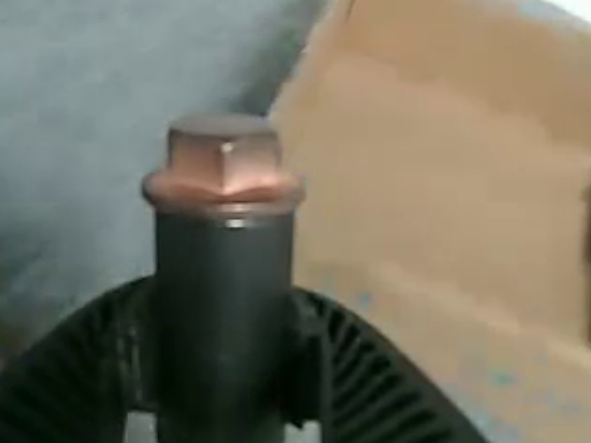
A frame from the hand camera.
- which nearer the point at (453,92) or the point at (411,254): The point at (411,254)
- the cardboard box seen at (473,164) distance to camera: 36 centimeters
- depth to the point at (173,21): 37 centimeters
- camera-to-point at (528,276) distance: 33 centimeters
